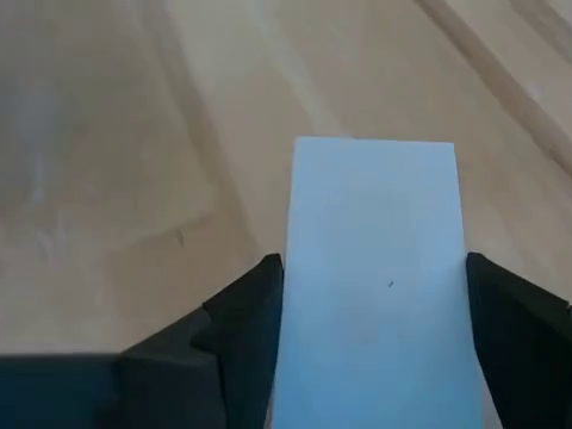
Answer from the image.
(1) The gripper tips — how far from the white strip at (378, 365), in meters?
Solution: Approximately 0.033 m.
